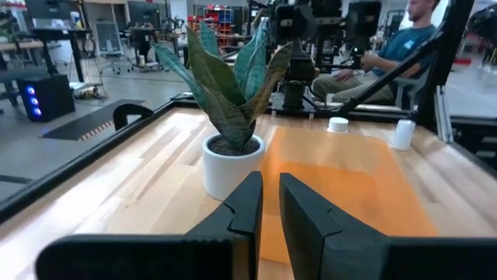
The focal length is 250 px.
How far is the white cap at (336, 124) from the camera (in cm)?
48.7
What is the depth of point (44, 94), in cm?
253.2
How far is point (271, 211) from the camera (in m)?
0.344
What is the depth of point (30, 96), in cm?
246.9
